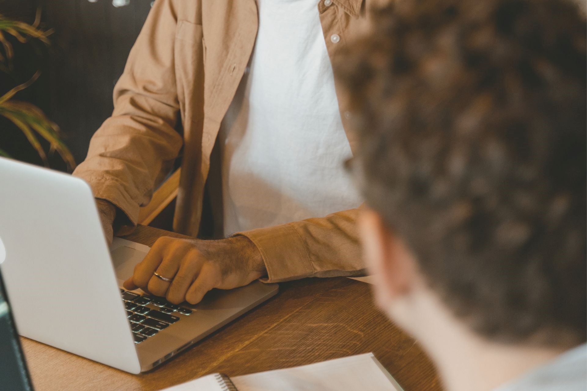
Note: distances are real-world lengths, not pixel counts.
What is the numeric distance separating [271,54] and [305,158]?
0.28 metres

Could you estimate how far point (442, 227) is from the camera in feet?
1.13

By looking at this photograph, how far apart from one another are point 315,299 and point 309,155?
57 centimetres

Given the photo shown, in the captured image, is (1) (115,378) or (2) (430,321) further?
(1) (115,378)

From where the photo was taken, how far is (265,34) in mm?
1434

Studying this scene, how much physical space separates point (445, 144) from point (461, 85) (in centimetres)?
3

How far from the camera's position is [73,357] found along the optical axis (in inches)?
31.0

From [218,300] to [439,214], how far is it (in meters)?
0.66

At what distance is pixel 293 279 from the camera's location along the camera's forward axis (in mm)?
1015

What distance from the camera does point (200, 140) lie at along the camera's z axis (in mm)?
1570

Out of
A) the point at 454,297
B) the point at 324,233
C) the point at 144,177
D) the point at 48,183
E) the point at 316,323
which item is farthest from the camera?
the point at 144,177

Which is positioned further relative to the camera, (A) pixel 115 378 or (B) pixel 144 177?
(B) pixel 144 177

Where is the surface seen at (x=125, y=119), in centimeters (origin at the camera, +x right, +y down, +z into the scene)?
(-44, -20, 146)

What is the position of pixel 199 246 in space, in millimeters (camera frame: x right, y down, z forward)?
(-168, 91, 989)

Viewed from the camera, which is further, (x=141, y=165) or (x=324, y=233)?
(x=141, y=165)

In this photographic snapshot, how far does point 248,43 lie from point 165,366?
0.92 meters

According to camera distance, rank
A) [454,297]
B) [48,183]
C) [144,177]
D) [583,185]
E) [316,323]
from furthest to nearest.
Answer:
[144,177], [316,323], [48,183], [454,297], [583,185]

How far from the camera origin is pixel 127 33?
2.17m

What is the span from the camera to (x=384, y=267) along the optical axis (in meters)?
0.40

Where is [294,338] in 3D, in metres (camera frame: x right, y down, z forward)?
(0.00, 0.22, 0.85)

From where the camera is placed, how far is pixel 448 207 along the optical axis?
34 centimetres

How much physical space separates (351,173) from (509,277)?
13cm

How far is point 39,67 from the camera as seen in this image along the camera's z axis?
239 cm
